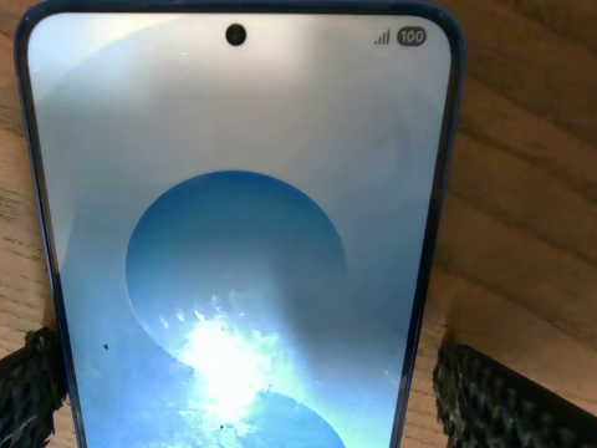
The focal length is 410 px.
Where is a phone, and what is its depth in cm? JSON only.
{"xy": [239, 125], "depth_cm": 7.3}
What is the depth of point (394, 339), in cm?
8.6
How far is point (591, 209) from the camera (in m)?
0.081
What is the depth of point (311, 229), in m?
0.079
